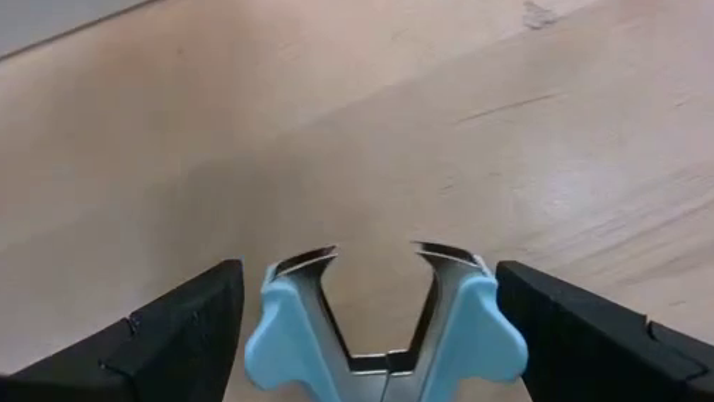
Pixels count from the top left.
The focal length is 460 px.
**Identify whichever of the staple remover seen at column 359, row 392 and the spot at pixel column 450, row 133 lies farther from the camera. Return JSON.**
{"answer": "spot at pixel column 450, row 133"}

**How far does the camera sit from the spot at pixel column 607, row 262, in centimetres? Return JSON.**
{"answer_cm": 12.5}

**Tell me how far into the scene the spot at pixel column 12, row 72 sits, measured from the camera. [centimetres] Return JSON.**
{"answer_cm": 12.0}

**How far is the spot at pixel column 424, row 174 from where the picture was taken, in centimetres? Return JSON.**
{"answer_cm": 12.4}

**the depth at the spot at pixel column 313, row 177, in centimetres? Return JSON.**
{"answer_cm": 12.3}

